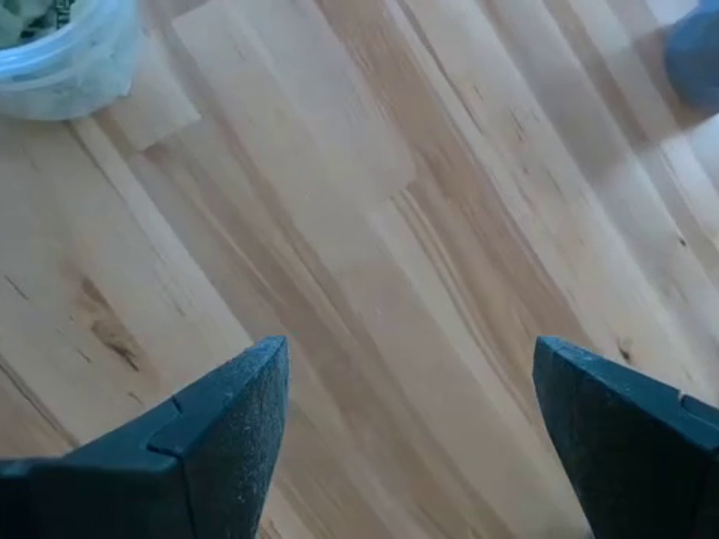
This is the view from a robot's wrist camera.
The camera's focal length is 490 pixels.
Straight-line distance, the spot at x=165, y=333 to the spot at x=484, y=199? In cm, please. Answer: In the real scene, the spot at x=165, y=333 and the spot at x=484, y=199 are separated by 19.0 cm, point to point.
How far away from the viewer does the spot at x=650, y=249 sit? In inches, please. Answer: The distance from the camera to the spot at x=650, y=249 is 12.4 in.
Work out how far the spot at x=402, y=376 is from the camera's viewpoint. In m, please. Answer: The spot at x=402, y=376 appears at a camera distance of 0.268 m.
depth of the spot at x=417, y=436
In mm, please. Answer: The spot at x=417, y=436 is at a depth of 268 mm.
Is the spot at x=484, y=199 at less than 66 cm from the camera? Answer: yes
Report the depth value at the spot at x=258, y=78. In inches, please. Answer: The spot at x=258, y=78 lies at roughly 10.2 in from the camera.
